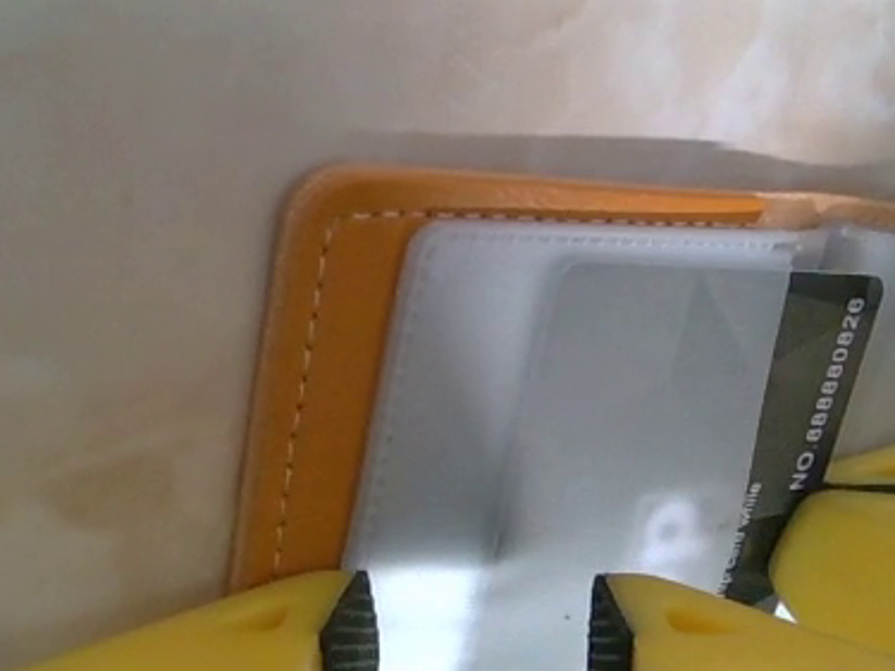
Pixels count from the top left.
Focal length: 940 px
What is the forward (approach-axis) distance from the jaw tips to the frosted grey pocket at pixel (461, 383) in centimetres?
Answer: Roughly 0.7 cm ahead of the tips.
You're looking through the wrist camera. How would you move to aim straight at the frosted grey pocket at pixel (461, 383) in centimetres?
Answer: 0.2 cm left and 2.3 cm up, then it's aligned.
